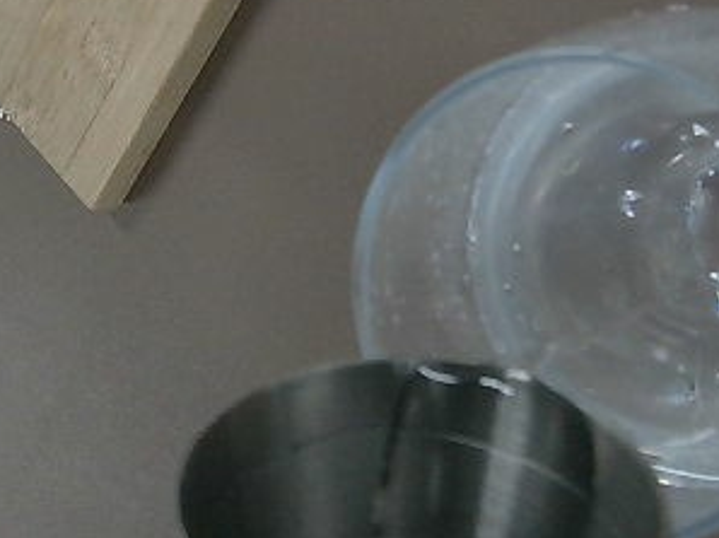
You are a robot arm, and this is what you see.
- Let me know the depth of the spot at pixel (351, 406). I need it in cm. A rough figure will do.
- about 17 centimeters
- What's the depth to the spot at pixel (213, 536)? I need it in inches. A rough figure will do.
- about 6 inches
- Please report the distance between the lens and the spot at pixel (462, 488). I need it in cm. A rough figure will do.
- about 17 centimeters
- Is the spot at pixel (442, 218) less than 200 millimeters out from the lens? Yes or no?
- yes
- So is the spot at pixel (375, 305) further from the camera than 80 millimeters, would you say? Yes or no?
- yes
